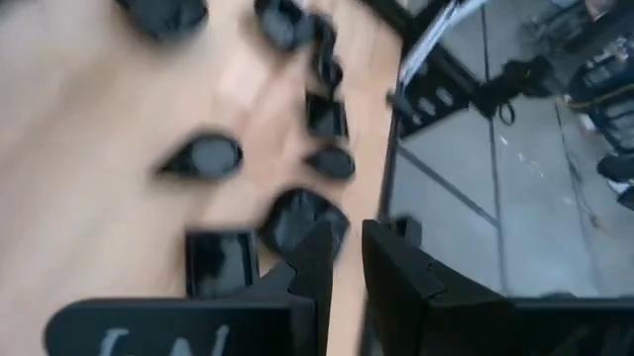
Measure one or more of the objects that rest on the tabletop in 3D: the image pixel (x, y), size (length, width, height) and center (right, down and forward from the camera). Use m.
- black plastic part: [206, 155], [0.072, 0.045, 0.019], [-0.105, -0.019, 0.293] m
- black plastic part: [326, 118], [0.056, 0.054, 0.015], [0.011, -0.075, 0.408] m

